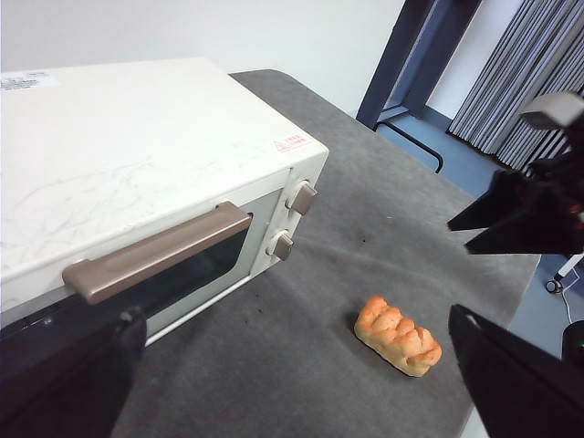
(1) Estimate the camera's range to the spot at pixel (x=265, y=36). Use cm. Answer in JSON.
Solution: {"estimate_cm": 99.7}
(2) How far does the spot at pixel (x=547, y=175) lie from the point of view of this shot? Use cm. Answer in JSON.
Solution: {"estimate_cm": 34.1}
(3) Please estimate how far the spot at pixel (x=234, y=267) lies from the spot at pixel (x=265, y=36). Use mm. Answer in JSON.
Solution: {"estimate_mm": 733}
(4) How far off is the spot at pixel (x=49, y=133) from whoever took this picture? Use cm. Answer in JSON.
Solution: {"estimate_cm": 30.5}
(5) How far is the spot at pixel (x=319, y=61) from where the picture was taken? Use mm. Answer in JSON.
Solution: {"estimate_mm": 1259}
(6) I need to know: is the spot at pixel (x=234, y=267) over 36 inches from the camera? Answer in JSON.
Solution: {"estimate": false}
